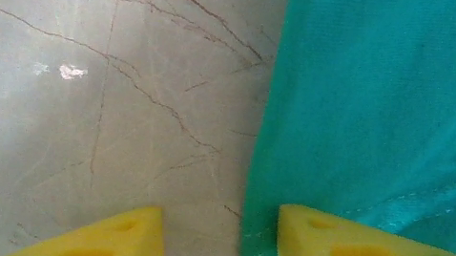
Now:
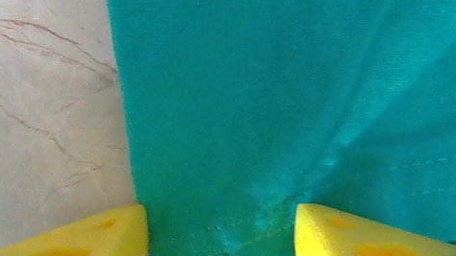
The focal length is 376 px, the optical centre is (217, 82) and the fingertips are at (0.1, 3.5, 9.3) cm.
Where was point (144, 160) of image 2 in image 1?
[268, 150]
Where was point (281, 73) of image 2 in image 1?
[419, 71]
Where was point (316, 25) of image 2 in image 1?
out of view
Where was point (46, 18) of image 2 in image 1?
out of view
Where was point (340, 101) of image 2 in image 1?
out of view
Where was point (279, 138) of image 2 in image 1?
[399, 136]
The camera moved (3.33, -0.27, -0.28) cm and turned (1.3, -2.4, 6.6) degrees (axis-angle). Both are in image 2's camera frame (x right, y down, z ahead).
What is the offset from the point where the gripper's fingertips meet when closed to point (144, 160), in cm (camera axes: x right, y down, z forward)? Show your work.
In image 1: (268, 150)
Lens distortion: small
Without the rotation = (268, 150) rotated by (-1.3, 2.4, -6.6) degrees = (292, 152)
Shift in x = 292 - 144 = 148 px
Pixels from centre = 292 - 217 = 75 px
Depth = (focal length * move right - pixels from centre * move ahead) / shift = (376 * 3.33 - 75 * (-0.28)) / 148 = (1252.08 - (-21)) / 148 = 1273.08 / 148 = 8.6 cm
Right of the camera = (x - centre x) * depth / focal length = (144 - 217) * 8.6 / 376 = -1.7 cm
Down from the camera = (y - centre y) * depth / focal length = (160 - 82) * 8.6 / 376 = 1.8 cm
From the fingertips = (right, down, depth) - fingertips = (-1.7, 1.8, 8.6) - (0.1, 3.5, 9.3) = (-1.8, -1.7, -0.7) cm
Between the fingers? no
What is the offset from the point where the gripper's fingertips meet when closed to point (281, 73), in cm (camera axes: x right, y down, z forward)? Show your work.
In image 1: (419, 71)
Lens distortion: small
Without the rotation = (419, 71) rotated by (-1.3, 2.4, -6.6) degrees = (437, 55)
Shift in x = 437 - 281 = 156 px
Pixels from centre = 437 - 217 = 220 px
Depth = (focal length * move right - pixels from centre * move ahead) / shift = (376 * 3.33 - 220 * (-0.28)) / 156 = (1252.08 - (-61.6)) / 156 = 1313.68 / 156 = 8.4 cm
Right of the camera = (x - centre x) * depth / focal length = (281 - 217) * 8.4 / 376 = 1.4 cm
Down from the camera = (y - centre y) * depth / focal length = (73 - 82) * 8.4 / 376 = -0.2 cm
From the fingertips = (right, down, depth) - fingertips = (1.4, -0.2, 8.4) - (0.1, 3.5, 9.3) = (1.3, -3.7, -0.9) cm
Between the fingers? no
